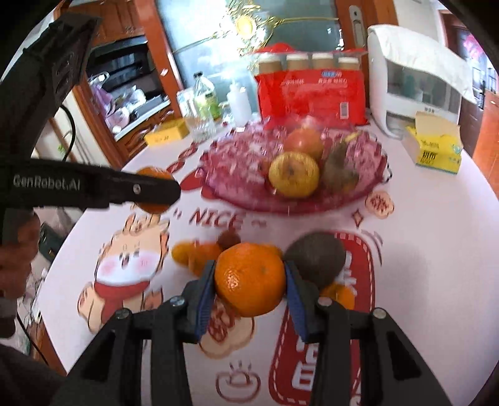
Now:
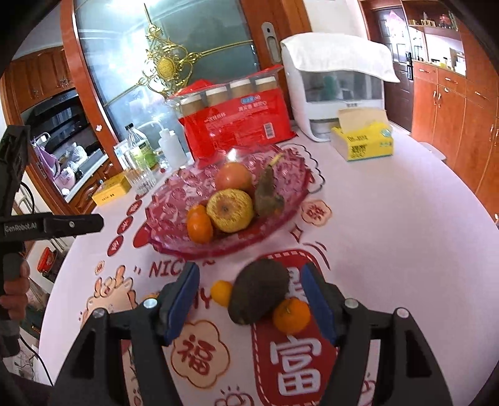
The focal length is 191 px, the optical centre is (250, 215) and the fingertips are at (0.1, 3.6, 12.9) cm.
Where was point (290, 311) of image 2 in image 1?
[337, 296]
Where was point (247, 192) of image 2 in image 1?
[317, 161]
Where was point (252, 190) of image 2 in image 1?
[321, 161]
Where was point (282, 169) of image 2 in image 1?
[356, 149]
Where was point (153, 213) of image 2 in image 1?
[211, 159]
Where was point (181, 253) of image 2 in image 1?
[233, 203]
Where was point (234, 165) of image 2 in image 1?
[307, 131]
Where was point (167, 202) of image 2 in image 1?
[227, 152]
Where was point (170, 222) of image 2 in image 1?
[227, 171]
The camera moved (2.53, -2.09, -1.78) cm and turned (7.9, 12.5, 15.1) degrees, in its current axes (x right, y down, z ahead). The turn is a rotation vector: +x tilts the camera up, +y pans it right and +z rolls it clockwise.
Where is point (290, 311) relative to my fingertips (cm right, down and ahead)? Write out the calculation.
Same point in image 1: (337, 296)
Lens distortion: too large to triangulate
Depth: about 16.8 cm
Right of the camera: about 4.0 cm
Down from the camera: about 9.5 cm
Offset = (right, down, depth) - fingertips = (4.0, 9.5, 16.8) - (0.1, 3.6, 12.9) = (3.9, 5.9, 3.9) cm
Between the fingers? no
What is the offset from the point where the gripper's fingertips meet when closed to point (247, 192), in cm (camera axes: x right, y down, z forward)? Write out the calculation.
Same point in image 1: (317, 161)
Lens distortion: too large to triangulate
Depth: about 32.4 cm
Right of the camera = (x - centre x) * depth / focal length = (247 - 250) * 32.4 / 191 = -0.5 cm
Down from the camera = (y - centre y) * depth / focal length = (192 - 215) * 32.4 / 191 = -3.9 cm
Offset = (right, down, depth) - fingertips = (-0.5, -3.9, 32.4) - (0.1, 3.6, 12.9) = (-0.6, -7.5, 19.5) cm
Between the fingers? no
